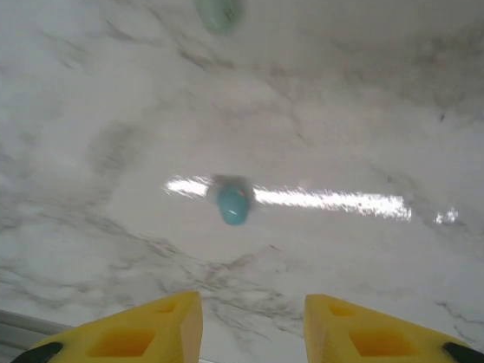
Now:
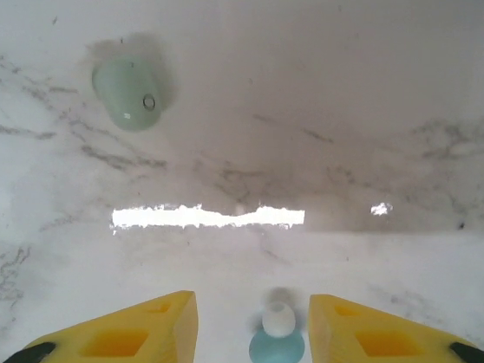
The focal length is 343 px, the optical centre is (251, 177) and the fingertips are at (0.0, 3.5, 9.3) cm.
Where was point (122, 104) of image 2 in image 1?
[211, 15]
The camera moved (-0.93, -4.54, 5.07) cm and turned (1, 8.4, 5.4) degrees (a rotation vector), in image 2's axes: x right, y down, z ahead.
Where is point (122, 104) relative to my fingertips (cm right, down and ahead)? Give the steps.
Match in image 1: (211, 15)
Lens distortion: small
Without the rotation = (211, 15) rotated by (-1, -8.4, -5.4) degrees = (144, 24)
Parallax in y = 24 - 104 = -80 px
Pixels from centre = 24 - 177 = -153 px
Depth = (focal length * move down - pixels from centre * move ahead) / parallax = (343 * (-4.54) - (-153) * 5.07) / (-80) = (-1557.22 - (-775.71)) / (-80) = -781.51 / (-80) = 9.8 cm
Right of the camera = (x - centre x) * depth / focal length = (122 - 251) * 9.8 / 343 = -3.7 cm
Down from the camera = (y - centre y) * depth / focal length = (104 - 177) * 9.8 / 343 = -2.1 cm
Offset = (right, down, depth) - fingertips = (-3.7, -2.1, 9.8) - (0.0, 3.5, 9.3) = (-3.7, -5.6, 0.5) cm
Would closing now pinch that exact spot? no
